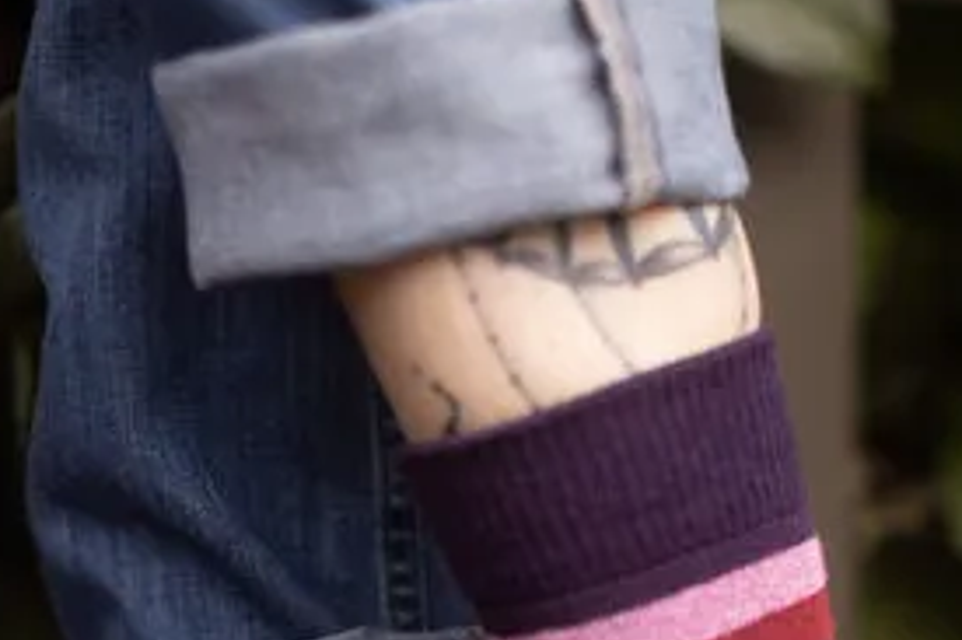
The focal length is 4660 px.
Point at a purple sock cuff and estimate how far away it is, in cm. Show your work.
Position in the image: (617, 484)
Edge pixels: (439, 540), (788, 428)
Apparent span = √((788 - 439)² + (540 - 428)²) = 367 px
Actual span ≈ 9.3 cm
Distance = focal length · actual span / apparent span = 4660 · 9.3 / 367 = 118.1 cm
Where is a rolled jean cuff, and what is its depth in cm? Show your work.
Position in the image: (453, 117)
Edge pixels: (187, 173), (718, 68)
Apparent span = √((718 - 187)² + (173 - 68)²) = 541 px
Actual span ≈ 13.3 cm
Distance = focal length · actual span / apparent span = 4660 · 13.3 / 541 = 114.6 cm
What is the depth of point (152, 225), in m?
1.350
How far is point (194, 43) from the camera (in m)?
1.175
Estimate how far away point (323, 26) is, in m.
1.141
